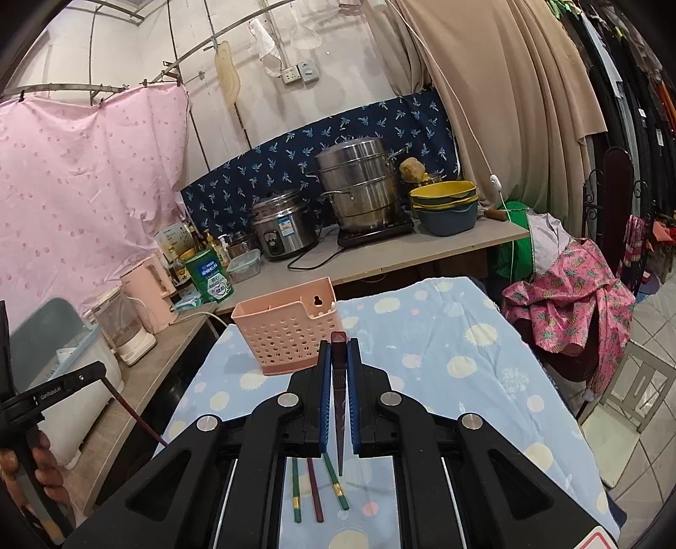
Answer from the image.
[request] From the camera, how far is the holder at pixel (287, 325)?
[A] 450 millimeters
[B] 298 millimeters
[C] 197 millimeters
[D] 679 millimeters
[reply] A
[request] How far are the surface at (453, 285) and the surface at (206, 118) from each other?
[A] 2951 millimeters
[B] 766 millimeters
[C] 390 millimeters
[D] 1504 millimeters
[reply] D
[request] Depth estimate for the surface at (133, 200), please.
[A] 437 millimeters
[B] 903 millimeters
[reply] B
